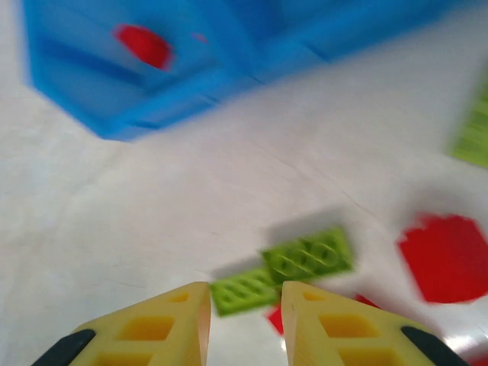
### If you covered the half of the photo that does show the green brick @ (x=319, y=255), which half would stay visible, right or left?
left

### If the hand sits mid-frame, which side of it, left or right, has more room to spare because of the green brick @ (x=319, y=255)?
left

